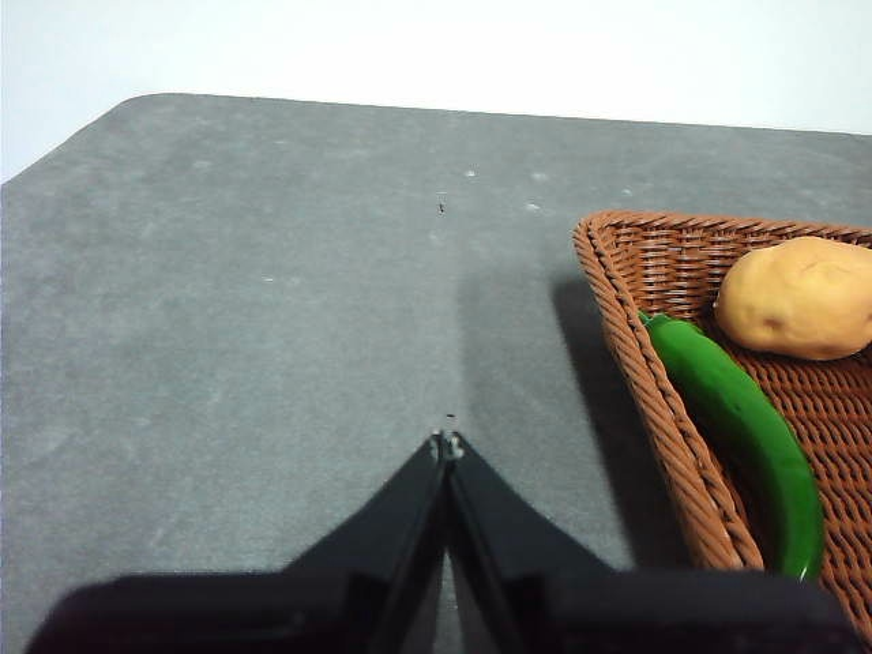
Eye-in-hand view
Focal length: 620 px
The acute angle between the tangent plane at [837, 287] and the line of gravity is 44°.
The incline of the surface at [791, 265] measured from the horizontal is 27°.
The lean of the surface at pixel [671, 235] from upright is 18°.
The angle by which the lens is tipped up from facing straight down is 55°.
